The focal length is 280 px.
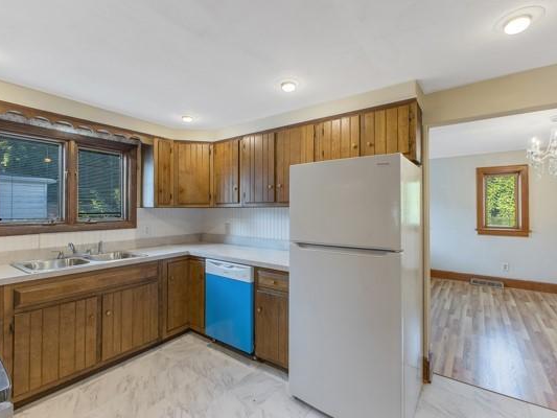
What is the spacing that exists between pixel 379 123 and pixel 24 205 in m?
3.10

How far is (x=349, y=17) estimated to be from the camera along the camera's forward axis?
1390 mm

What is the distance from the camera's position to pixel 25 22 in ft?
4.90

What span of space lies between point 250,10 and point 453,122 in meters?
1.74

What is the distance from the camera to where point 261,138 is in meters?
2.93

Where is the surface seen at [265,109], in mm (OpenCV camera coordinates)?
(-119, -975, 2723)

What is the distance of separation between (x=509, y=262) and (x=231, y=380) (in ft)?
16.2

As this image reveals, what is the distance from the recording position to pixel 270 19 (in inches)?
55.7

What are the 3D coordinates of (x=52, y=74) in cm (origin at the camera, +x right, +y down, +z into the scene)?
(-163, -97, 207)

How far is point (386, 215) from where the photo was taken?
1601 millimetres

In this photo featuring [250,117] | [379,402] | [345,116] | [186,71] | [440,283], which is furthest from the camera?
[440,283]

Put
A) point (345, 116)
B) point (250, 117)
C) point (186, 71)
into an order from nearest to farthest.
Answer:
point (186, 71)
point (345, 116)
point (250, 117)

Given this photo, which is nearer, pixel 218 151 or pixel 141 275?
pixel 141 275

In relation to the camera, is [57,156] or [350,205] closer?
[350,205]

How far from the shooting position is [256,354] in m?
2.48

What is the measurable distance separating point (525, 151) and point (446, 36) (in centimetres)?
431

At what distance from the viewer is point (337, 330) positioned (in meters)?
1.78

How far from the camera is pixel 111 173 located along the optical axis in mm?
3105

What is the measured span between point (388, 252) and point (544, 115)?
2.66 meters

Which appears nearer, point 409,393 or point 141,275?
point 409,393

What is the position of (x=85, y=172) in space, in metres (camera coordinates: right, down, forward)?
(-1.95, -0.37, 2.88)

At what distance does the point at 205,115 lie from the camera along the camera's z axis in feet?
9.58

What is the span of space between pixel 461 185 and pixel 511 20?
435cm
